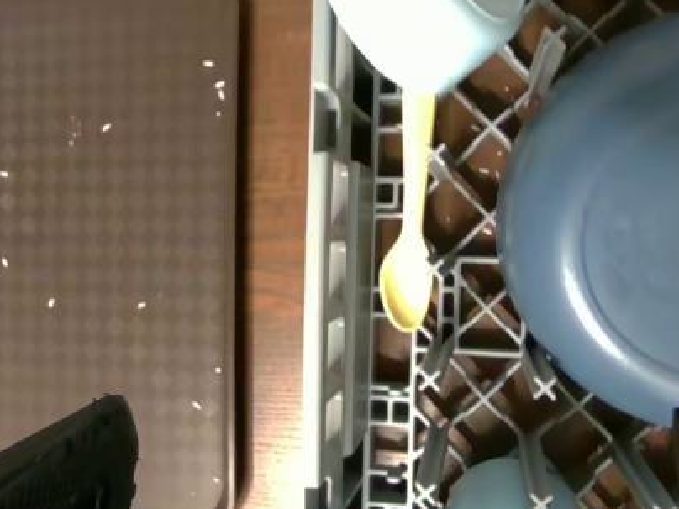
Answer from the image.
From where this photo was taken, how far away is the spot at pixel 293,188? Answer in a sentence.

Relative to the camera, the spot at pixel 293,188 sits at a depth of 365 millimeters.

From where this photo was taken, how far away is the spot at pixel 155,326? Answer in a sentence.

Relative to the camera, the spot at pixel 155,326 sits at a depth of 393 millimeters.

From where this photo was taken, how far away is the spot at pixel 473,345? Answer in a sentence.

Relative to the camera, the spot at pixel 473,345 sits at a depth of 329 millimeters.

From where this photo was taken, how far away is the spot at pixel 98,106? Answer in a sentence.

Relative to the camera, the spot at pixel 98,106 sits at a depth of 399 millimeters.

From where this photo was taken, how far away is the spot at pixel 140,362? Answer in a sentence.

Relative to the camera, the spot at pixel 140,362 sits at a depth of 397 millimeters.

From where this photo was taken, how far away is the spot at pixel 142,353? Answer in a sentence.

Relative to the camera, the spot at pixel 142,353 sits at a depth of 396 millimeters.

